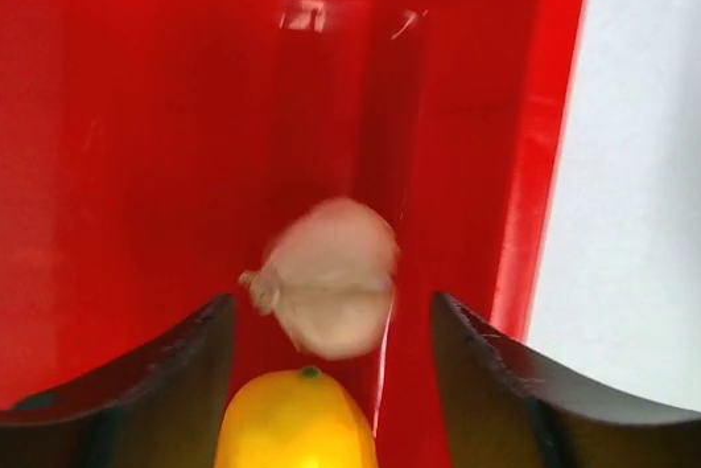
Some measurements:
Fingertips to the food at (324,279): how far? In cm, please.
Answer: Around 1.8 centimetres to the food at (324,279).
